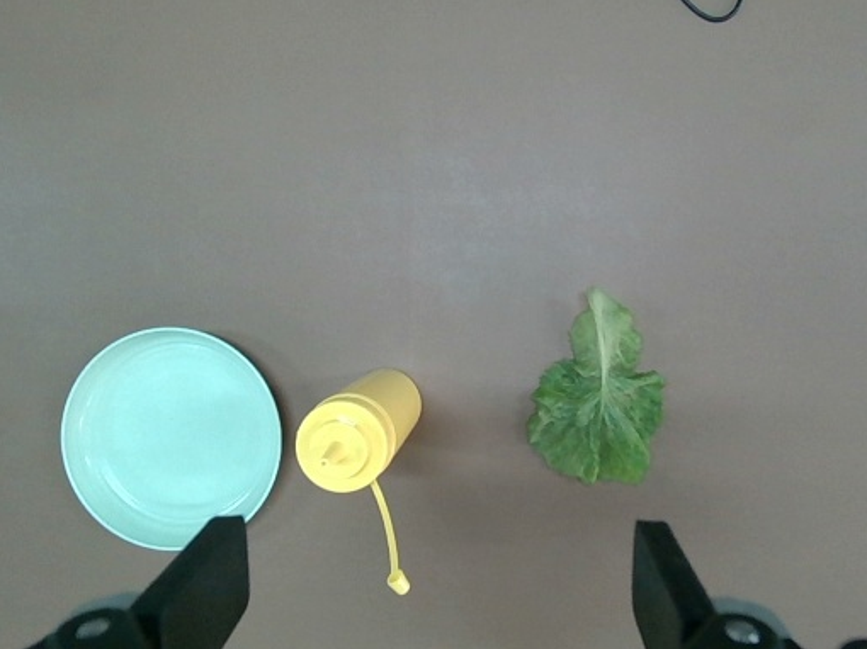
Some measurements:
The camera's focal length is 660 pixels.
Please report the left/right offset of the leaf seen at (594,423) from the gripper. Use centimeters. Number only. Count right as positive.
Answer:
+10.5
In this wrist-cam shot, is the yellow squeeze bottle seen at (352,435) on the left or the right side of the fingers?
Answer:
left
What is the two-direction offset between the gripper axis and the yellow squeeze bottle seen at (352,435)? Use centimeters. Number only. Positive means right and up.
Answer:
-7.6, -5.9
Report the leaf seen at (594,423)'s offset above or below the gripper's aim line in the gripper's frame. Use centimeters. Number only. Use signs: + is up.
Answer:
-9.7
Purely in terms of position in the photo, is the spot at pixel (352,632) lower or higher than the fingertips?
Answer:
lower
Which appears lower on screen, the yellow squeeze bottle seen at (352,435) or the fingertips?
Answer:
the fingertips
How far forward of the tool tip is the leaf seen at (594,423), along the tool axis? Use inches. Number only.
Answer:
15.9
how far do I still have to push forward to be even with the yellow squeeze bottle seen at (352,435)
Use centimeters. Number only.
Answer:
25.6
